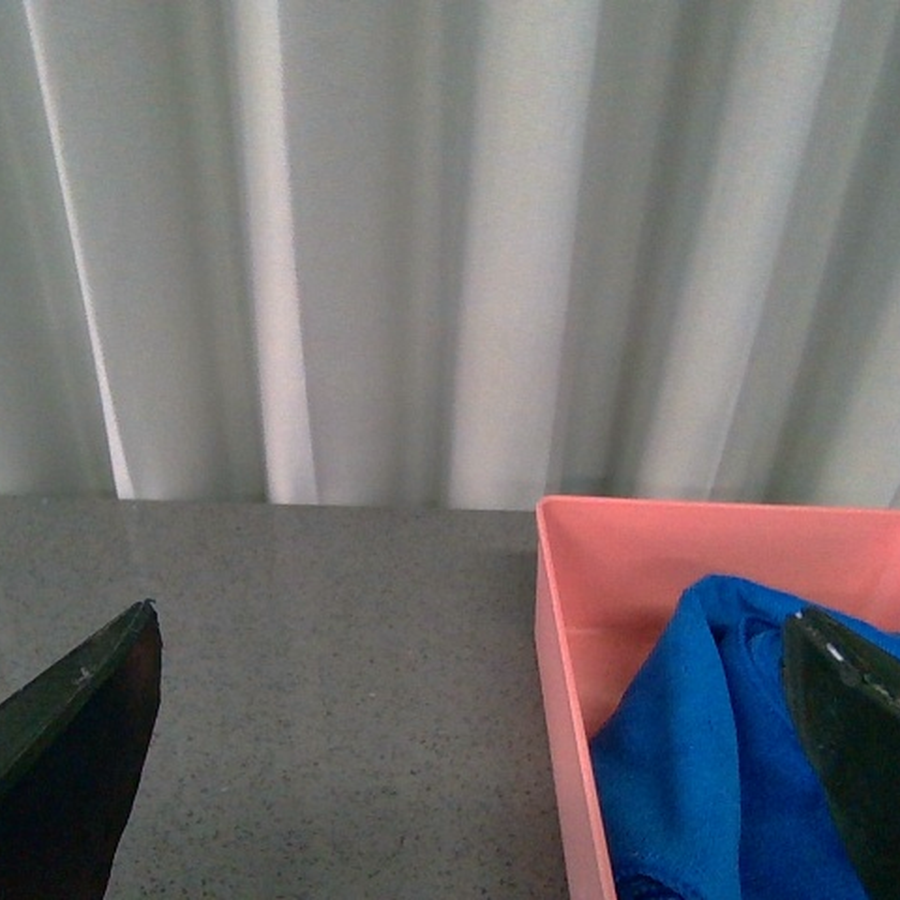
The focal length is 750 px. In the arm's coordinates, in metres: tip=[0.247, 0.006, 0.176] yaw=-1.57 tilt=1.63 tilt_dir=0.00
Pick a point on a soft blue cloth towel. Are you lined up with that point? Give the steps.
Soft blue cloth towel: pixel (715, 750)
Where the gripper would land if it went straight down: below the picture
Error right in the picture ≈ 0.130 m
Error up in the picture ≈ 0.157 m
Picture right, in the arm's axes = (cos(yaw), sin(yaw)) = (cos(-1.57), sin(-1.57)) = (0.001, -1.000)
Picture up, in the arm's axes = (-sin(yaw), cos(yaw)) = (1.000, 0.001)
Move = error right · picture right + error up · picture up = 0.130 · (0.001, -1.000) + 0.157 · (1.000, 0.001) = (0.157, -0.130) m
Target = tip + move = (0.247, 0.006) + (0.157, -0.130) = (0.404, -0.124) m
Distance to move = √(0.157² + (-0.130)²) = 0.204 m
Lined up (within 0.02 m)? 0.204 ≥ 0.02, so no
